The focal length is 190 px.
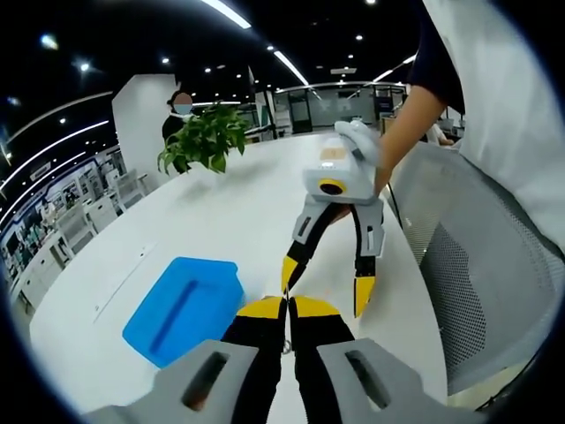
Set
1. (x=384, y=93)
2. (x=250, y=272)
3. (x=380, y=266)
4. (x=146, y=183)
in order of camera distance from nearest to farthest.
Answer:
1. (x=380, y=266)
2. (x=250, y=272)
3. (x=146, y=183)
4. (x=384, y=93)

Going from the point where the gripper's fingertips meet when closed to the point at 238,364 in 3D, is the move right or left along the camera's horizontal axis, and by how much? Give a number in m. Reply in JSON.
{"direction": "left", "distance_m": 0.019}

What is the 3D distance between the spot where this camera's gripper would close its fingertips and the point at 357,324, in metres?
0.125

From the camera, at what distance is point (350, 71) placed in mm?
4198

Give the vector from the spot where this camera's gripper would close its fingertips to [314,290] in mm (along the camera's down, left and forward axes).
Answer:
(48, -35, 122)

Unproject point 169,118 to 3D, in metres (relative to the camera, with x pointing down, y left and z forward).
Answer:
(-0.801, 0.998, 1.222)

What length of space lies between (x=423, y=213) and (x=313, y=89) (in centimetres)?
578.2

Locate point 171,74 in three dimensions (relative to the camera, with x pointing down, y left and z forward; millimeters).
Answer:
(-2814, 2345, 2473)

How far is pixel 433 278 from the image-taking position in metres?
0.223

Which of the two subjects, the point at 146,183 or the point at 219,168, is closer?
the point at 219,168

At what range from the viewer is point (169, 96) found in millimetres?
2557

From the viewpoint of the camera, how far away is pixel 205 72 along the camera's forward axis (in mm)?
3206

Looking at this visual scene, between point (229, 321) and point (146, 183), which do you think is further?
point (146, 183)

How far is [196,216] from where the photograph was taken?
0.508m

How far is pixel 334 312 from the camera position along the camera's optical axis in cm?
8.1

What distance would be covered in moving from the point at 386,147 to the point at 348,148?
92 millimetres

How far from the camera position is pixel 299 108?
5043 millimetres

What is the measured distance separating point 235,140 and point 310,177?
589 millimetres

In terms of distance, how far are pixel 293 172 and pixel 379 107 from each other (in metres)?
5.912

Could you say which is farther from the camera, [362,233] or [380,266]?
[380,266]

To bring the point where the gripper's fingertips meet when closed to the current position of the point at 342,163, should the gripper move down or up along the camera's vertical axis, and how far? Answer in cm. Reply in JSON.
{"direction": "up", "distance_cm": 10.2}

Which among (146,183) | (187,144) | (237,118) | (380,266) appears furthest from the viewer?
(146,183)

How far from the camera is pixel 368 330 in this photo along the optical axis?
0.546ft

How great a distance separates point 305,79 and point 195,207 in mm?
5676

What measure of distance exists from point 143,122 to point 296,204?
3.298 metres

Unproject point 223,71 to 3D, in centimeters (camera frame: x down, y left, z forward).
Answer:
(-348.6, 155.5, 347.6)

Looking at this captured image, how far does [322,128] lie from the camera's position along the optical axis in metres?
5.311
